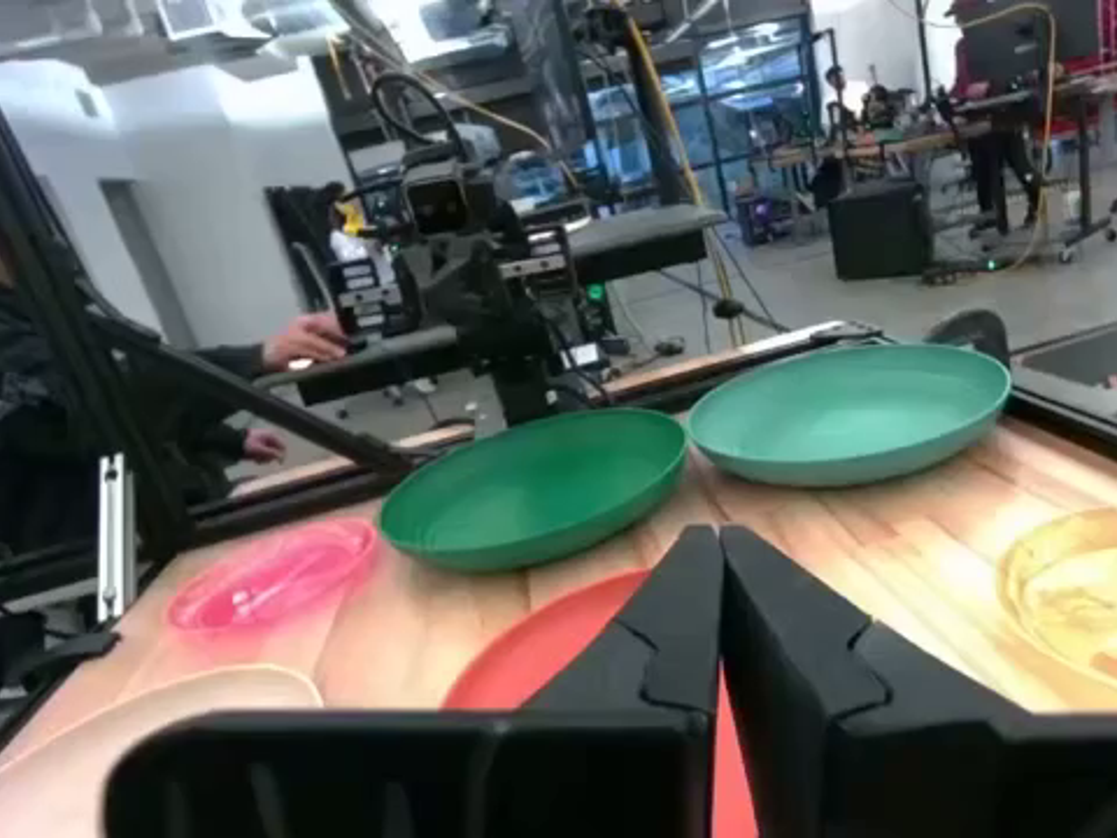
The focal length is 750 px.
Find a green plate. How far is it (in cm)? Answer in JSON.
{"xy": [843, 417], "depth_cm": 63.9}
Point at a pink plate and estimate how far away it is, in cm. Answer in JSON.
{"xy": [266, 583], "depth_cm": 59.5}
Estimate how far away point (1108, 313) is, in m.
3.286
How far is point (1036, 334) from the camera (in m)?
3.244
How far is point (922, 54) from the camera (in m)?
4.616
